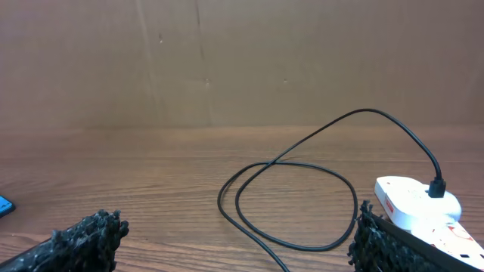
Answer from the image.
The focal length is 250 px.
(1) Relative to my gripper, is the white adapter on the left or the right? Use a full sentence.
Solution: From the hand's current position, the white adapter is to the right.
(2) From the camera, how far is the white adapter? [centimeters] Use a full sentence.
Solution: The white adapter appears at a camera distance of 26.4 cm.
